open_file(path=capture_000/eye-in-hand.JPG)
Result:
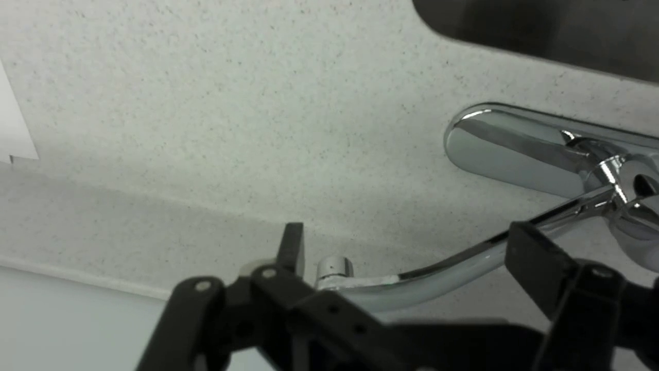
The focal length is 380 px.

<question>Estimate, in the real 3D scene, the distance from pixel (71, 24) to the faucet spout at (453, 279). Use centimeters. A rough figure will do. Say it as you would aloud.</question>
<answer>thirty-two centimetres</answer>
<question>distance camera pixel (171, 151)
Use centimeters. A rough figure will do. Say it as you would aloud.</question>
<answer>thirty-four centimetres</answer>
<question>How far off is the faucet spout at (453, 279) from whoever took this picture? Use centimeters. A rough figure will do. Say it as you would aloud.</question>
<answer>twenty-one centimetres</answer>
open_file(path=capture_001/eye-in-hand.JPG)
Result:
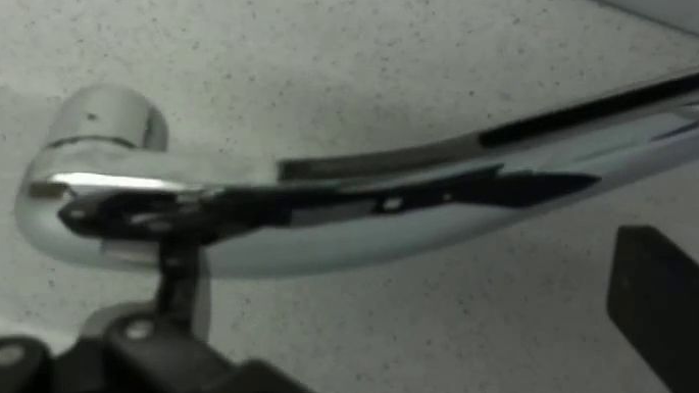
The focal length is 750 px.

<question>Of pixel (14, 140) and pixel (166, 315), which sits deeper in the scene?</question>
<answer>pixel (14, 140)</answer>
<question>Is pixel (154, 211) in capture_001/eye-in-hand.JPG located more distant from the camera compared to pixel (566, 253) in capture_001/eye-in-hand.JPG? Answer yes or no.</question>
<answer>no</answer>
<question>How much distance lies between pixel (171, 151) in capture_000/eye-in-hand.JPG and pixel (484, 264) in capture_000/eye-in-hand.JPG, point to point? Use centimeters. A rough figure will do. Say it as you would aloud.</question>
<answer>twenty-eight centimetres</answer>
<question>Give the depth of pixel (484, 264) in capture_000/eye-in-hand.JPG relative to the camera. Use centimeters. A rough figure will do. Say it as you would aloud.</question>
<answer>twenty-two centimetres</answer>
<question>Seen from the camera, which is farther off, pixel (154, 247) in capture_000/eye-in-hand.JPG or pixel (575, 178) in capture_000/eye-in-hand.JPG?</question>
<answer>pixel (154, 247) in capture_000/eye-in-hand.JPG</answer>
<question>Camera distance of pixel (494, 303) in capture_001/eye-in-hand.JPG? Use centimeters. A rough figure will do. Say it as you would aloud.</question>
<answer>twenty-nine centimetres</answer>
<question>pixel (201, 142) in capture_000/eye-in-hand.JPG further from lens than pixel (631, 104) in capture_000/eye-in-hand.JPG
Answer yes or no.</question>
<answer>yes</answer>
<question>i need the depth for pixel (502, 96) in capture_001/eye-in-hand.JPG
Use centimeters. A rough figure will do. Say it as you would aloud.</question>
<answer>twenty-seven centimetres</answer>
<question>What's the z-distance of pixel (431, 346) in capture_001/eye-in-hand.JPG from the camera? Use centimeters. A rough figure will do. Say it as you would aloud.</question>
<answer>twenty-seven centimetres</answer>
